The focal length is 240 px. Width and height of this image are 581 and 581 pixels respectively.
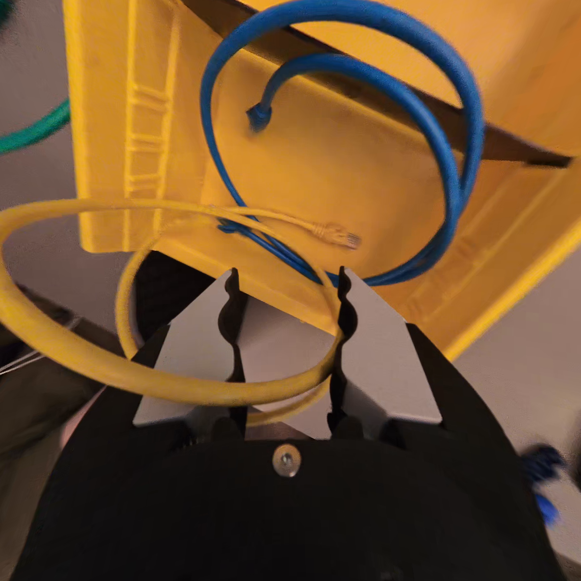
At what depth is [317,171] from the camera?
191 mm

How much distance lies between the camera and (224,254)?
0.203 m

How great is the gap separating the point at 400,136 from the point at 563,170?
96mm

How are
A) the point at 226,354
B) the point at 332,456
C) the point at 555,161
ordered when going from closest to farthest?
1. the point at 332,456
2. the point at 226,354
3. the point at 555,161

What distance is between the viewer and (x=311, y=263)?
212 millimetres

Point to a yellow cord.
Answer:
(78, 352)

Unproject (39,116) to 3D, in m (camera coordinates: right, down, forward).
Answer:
(-0.228, -0.159, 0.222)

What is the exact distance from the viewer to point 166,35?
12.8cm

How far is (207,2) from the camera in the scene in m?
0.109

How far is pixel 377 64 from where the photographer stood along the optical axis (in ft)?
0.508

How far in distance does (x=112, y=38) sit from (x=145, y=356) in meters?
0.139

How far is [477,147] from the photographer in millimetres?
102

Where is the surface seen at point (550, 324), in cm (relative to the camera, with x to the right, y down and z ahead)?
(22.6, 3.0, 21.2)

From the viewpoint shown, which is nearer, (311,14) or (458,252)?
(311,14)

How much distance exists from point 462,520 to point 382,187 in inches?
7.49

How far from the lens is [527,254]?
0.103 meters

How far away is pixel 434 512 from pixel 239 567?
0.034m

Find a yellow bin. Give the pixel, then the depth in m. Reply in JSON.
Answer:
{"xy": [103, 126], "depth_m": 0.122}

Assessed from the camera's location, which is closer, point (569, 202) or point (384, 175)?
point (569, 202)

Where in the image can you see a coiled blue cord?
(474, 126)
